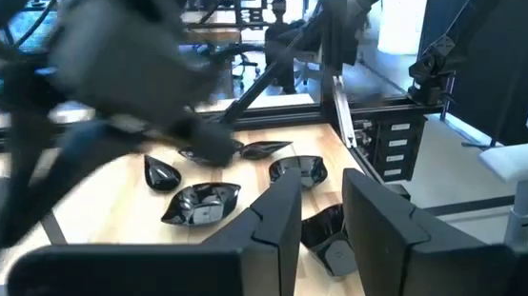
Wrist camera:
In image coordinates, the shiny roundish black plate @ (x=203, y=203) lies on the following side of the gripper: left.
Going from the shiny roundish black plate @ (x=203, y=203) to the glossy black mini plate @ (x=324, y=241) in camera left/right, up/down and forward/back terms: 160mm right, 39mm down and 34mm back.
